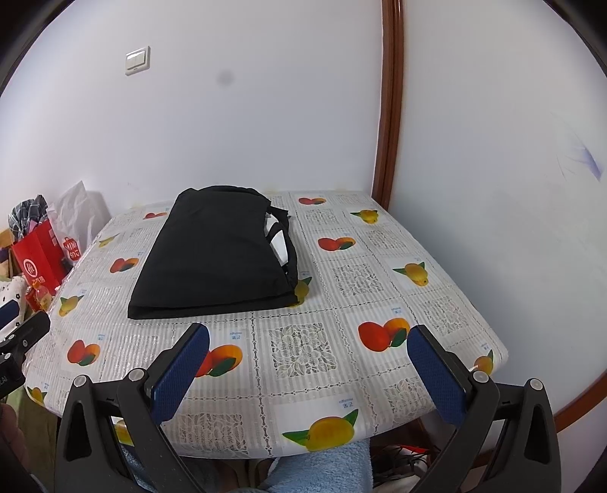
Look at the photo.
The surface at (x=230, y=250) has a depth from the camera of 37.0 cm.
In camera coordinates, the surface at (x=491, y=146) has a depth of 38.1 cm.
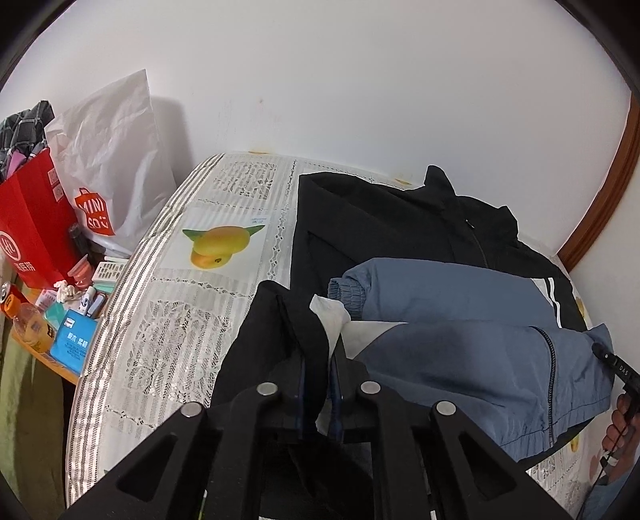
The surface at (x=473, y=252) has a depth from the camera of 29.7 cm.
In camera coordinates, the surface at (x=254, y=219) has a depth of 25.4 cm.
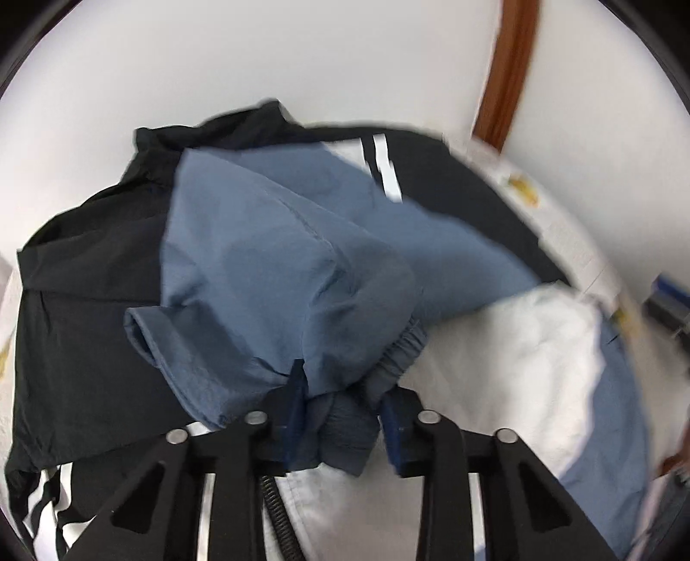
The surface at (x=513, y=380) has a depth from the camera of 14.2 cm.
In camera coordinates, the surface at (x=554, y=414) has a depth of 12.3 cm.
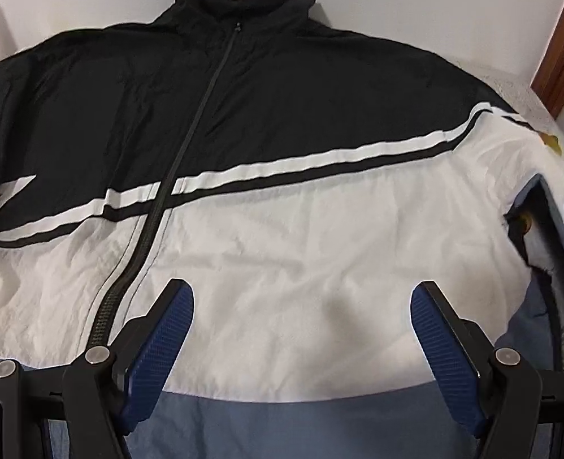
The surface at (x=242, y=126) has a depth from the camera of 32.1 cm.
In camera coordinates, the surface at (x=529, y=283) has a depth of 20.7 cm.
